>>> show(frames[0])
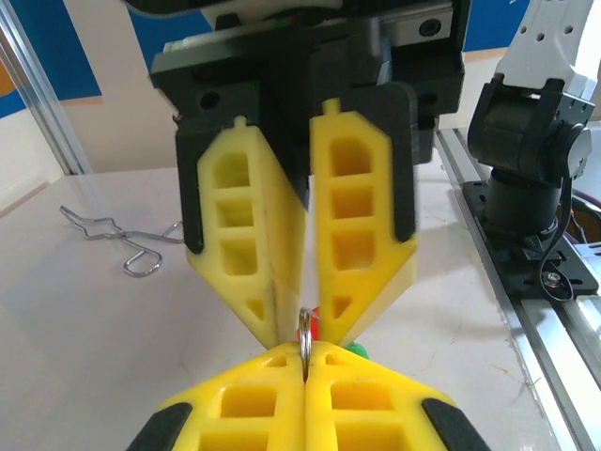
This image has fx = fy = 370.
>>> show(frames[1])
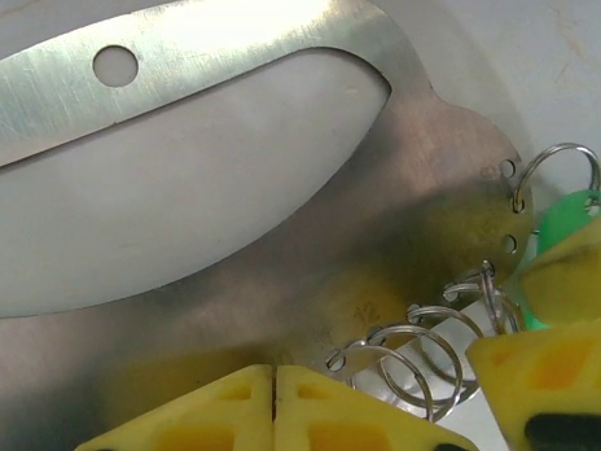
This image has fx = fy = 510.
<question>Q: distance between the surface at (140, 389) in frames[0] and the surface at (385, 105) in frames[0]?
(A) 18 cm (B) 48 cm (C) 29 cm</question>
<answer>(C)</answer>
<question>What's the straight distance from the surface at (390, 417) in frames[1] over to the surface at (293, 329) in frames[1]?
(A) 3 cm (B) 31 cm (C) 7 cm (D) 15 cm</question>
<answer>(A)</answer>
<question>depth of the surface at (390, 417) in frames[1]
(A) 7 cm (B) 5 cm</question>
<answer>(A)</answer>
